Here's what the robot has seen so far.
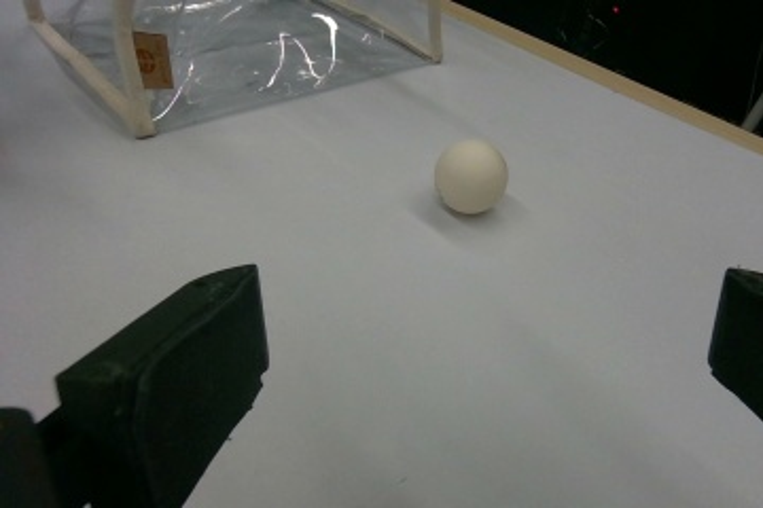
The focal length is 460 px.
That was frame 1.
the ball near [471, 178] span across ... 3.8 cm
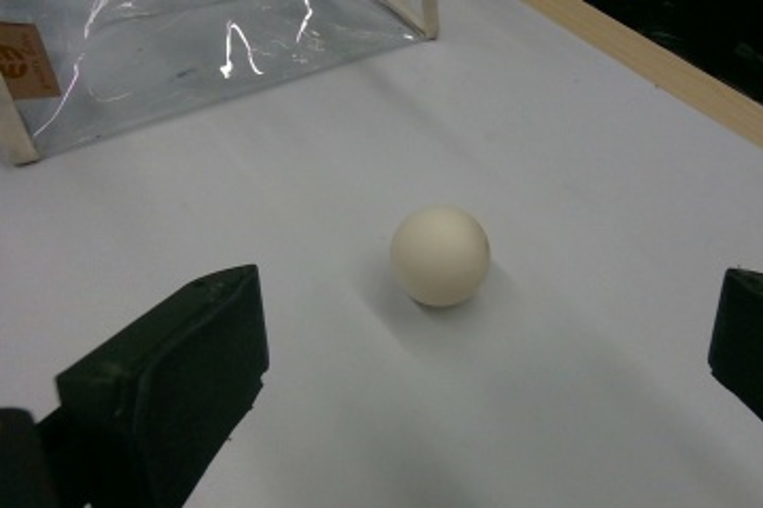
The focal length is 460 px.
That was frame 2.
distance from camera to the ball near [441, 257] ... 16.7 cm
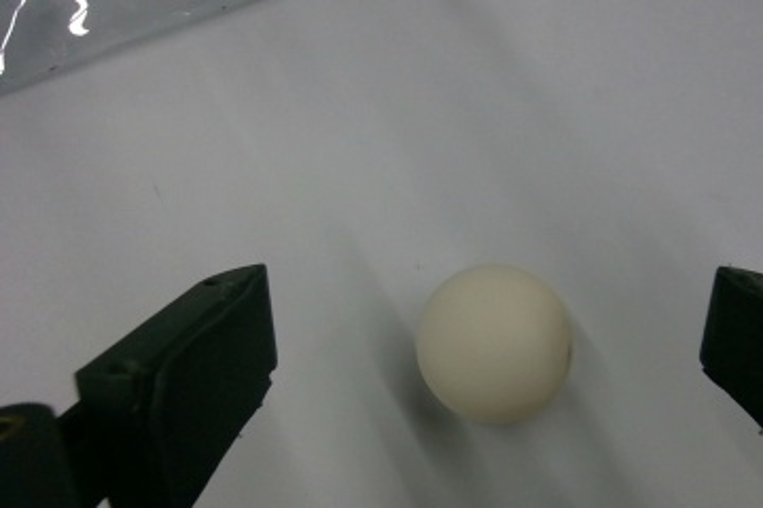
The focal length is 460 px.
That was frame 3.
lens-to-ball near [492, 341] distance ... 10.5 cm
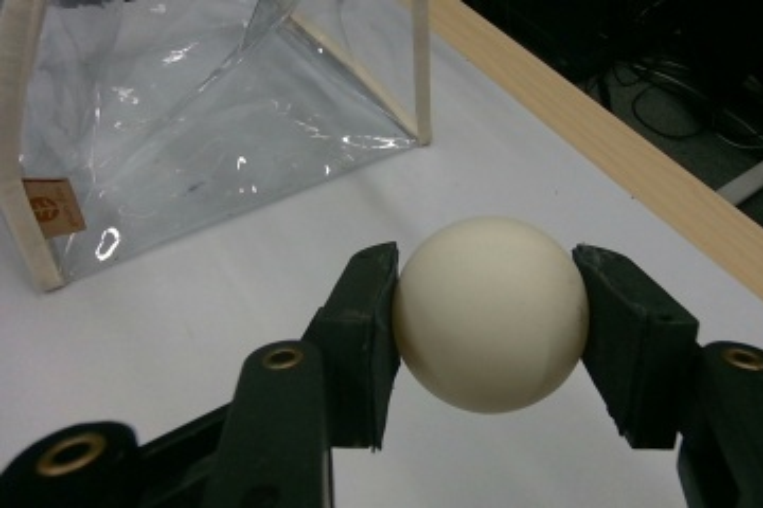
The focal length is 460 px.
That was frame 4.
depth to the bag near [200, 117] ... 33.0 cm
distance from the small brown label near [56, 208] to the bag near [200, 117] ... 12.8 cm
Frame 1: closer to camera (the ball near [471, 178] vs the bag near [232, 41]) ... The ball
